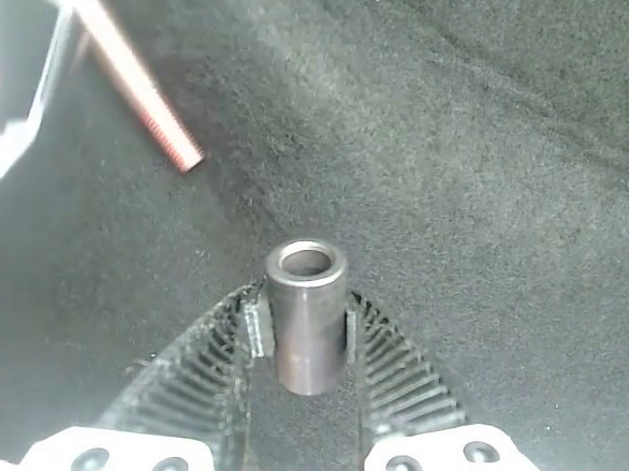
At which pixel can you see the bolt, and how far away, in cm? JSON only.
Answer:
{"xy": [139, 85], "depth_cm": 18.0}

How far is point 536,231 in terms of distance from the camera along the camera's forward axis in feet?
0.65

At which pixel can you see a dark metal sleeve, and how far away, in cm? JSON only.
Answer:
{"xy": [306, 305], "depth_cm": 11.5}

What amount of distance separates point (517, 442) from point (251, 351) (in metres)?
0.17

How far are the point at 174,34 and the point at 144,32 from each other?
0.41 inches

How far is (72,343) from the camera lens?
0.21m

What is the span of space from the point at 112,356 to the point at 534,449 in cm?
19.4

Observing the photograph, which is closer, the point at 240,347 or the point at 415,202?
the point at 240,347

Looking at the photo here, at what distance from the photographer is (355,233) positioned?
196 millimetres

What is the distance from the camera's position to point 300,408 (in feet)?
0.71

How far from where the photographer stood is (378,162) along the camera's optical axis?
0.620ft

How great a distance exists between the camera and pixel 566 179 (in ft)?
0.63

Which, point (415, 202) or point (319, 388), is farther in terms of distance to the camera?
point (415, 202)

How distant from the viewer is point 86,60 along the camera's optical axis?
178 mm

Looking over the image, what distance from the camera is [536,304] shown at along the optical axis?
0.674 feet

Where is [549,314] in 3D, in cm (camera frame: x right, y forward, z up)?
(10.1, 20.7, -3.4)

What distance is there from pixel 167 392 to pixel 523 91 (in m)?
0.16

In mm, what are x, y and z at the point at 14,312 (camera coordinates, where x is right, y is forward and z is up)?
(-122, 204, -32)

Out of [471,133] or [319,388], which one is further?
[471,133]
